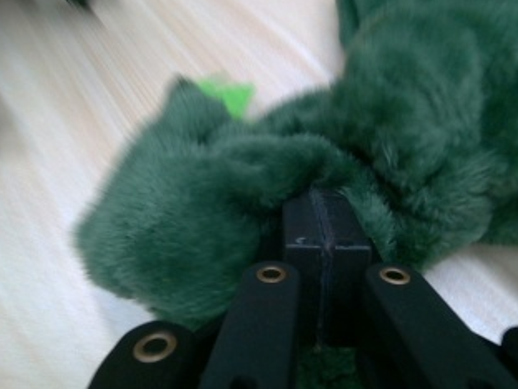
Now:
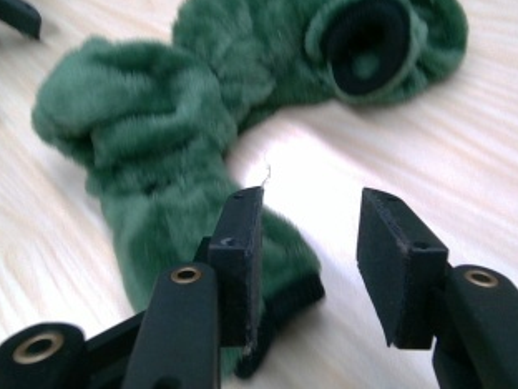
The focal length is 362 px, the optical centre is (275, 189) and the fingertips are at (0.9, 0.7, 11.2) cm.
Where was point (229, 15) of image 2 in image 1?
[449, 88]
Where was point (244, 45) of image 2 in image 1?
[474, 165]
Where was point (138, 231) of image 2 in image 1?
out of view
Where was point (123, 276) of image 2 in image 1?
out of view
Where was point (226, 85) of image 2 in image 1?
[414, 226]
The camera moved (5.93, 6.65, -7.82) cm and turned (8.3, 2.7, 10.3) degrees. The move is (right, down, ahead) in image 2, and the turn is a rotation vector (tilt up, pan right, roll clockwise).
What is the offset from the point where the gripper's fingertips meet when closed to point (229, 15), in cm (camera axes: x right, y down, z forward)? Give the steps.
Match in image 1: (449, 88)
Lens distortion: small
Corrected for the turn = (449, 88) rotated by (-8.3, -2.7, -10.3) degrees = (408, 118)
Disparity in x = 408 - 229 = 179 px
Pixels from centre = 408 - 275 = 133 px
Depth = (focal length * move right - pixels from centre * move ahead) / disparity = (362 * 5.93 - 133 * (-7.82)) / 179 = (2146.66 - (-1040.06)) / 179 = 3186.72 / 179 = 17.8 cm
Right of the camera = (x - centre x) * depth / focal length = (229 - 275) * 17.8 / 362 = -2.3 cm
Down from the camera = (y - centre y) * depth / focal length = (15 - 189) * 17.8 / 362 = -8.6 cm
Offset = (right, down, depth) - fingertips = (-2.3, -8.6, 17.8) - (0.9, 0.7, 11.2) = (-3.2, -9.3, 6.6) cm
Would closing now pinch that exact spot? no
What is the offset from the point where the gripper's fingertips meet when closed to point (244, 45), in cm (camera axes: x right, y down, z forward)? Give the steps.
Match in image 1: (474, 165)
Lens distortion: small
Corrected for the turn = (474, 165) rotated by (-8.3, -2.7, -10.3) degrees = (449, 184)
Disparity in x = 449 - 244 = 205 px
Pixels from centre = 449 - 275 = 174 px
Depth = (focal length * move right - pixels from centre * move ahead) / disparity = (362 * 5.93 - 174 * (-7.82)) / 205 = (2146.66 - (-1360.68)) / 205 = 3507.34 / 205 = 17.1 cm
Right of the camera = (x - centre x) * depth / focal length = (244 - 275) * 17.1 / 362 = -1.5 cm
Down from the camera = (y - centre y) * depth / focal length = (45 - 189) * 17.1 / 362 = -6.8 cm
Offset = (right, down, depth) - fingertips = (-1.5, -6.8, 17.1) - (0.9, 0.7, 11.2) = (-2.4, -7.5, 5.9) cm
Would closing now pinch that exact spot? no
